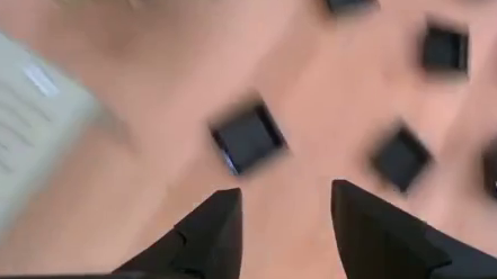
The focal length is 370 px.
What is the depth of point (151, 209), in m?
0.34
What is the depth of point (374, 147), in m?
0.40
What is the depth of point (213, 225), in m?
0.08
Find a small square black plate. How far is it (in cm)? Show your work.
Pixel: (248, 135)
Opposite edges: (222, 152), (274, 123)
Size in the image = √((274 - 222)² + (152 - 123)²) = 60 px
Real size ≈ 6.1 cm
Depth = focal length × real size / size in the image = 370 × 6.1 / 60 = 37.6 cm
